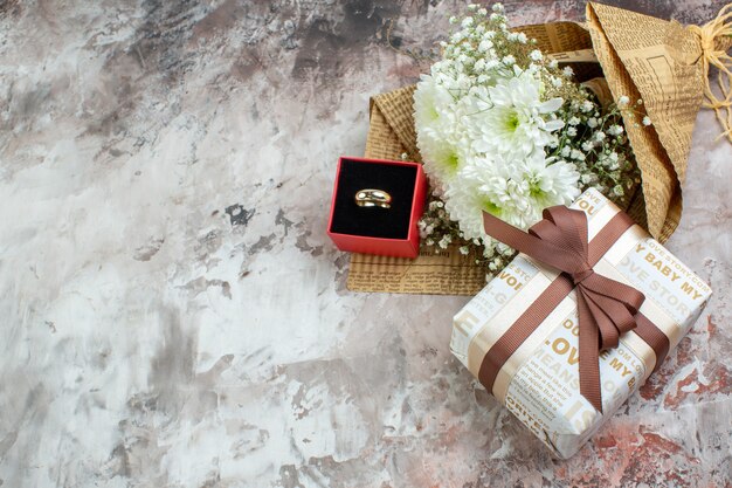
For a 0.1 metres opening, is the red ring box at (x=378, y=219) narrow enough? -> yes
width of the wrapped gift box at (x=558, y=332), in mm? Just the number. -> 123
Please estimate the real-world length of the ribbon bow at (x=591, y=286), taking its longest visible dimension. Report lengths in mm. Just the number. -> 110
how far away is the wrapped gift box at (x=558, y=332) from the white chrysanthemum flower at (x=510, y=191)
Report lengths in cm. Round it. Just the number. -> 8
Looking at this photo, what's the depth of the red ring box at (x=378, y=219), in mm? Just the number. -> 635
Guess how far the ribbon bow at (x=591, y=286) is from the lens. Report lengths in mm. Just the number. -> 579
